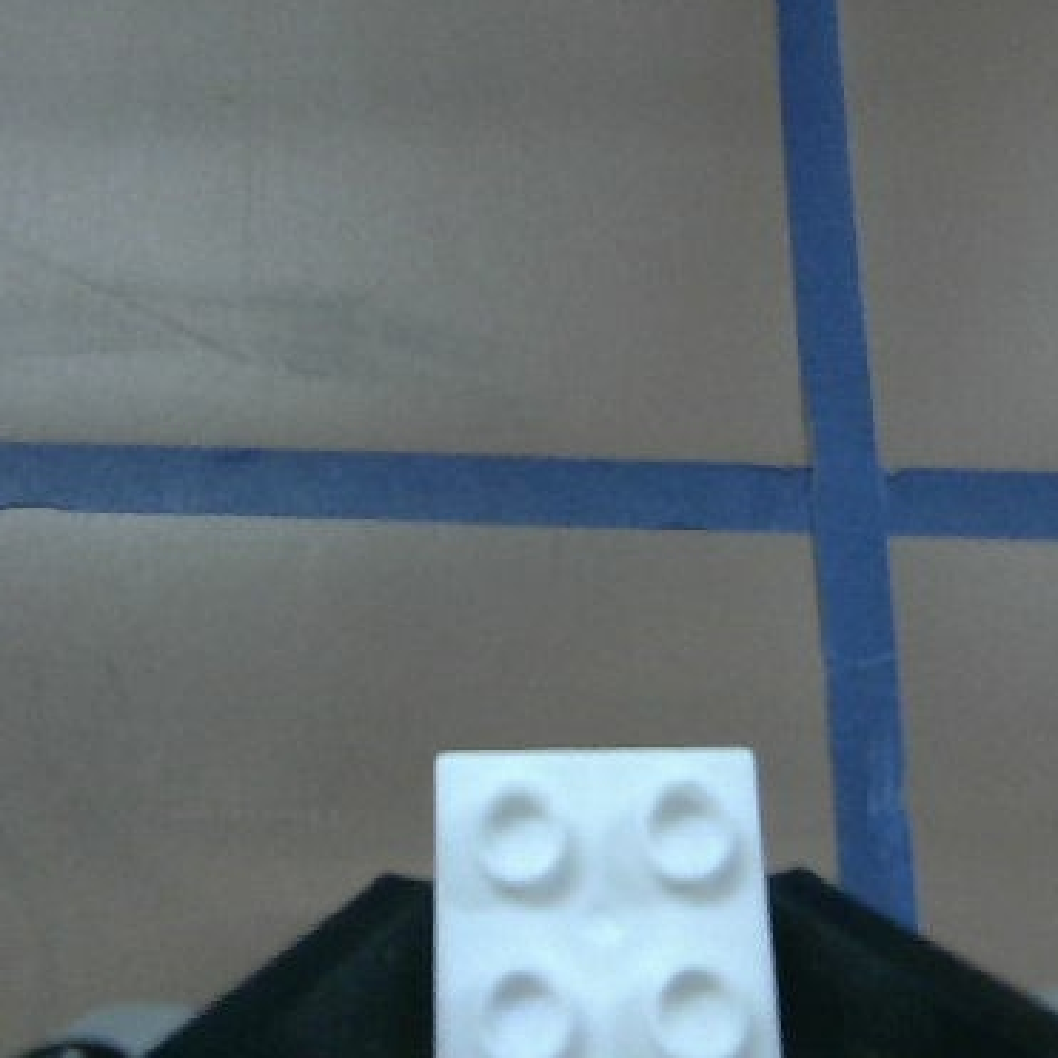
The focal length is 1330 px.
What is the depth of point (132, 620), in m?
0.181
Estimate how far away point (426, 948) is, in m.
0.121
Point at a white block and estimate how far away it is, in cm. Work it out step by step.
Position in the image: (603, 908)
Edge pixels: (437, 928), (768, 928)
Span in the image = 768 - 437 = 331 px
Physical span ≈ 2.9 cm
Distance = focal length · physical span / span in the image = 1330 · 2.9 / 331 = 11.7 cm
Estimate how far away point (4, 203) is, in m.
0.202
